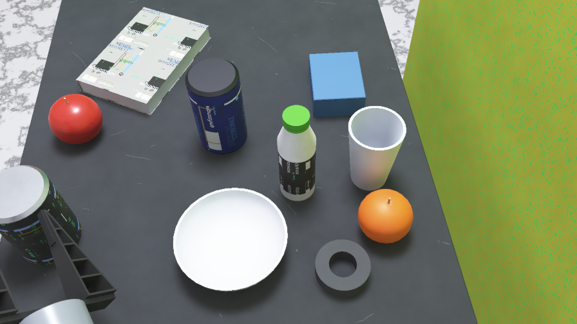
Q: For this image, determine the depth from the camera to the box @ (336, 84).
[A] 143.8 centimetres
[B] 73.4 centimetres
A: [B] 73.4 centimetres
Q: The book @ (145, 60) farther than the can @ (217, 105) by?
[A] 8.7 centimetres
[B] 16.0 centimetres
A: [B] 16.0 centimetres
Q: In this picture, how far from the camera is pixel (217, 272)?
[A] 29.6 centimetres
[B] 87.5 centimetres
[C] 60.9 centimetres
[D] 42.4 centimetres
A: [C] 60.9 centimetres
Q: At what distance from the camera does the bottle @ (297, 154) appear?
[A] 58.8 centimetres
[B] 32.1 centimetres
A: [A] 58.8 centimetres
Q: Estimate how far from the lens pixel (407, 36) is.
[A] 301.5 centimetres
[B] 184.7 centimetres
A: [B] 184.7 centimetres
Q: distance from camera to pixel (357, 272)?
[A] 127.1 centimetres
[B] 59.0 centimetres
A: [B] 59.0 centimetres
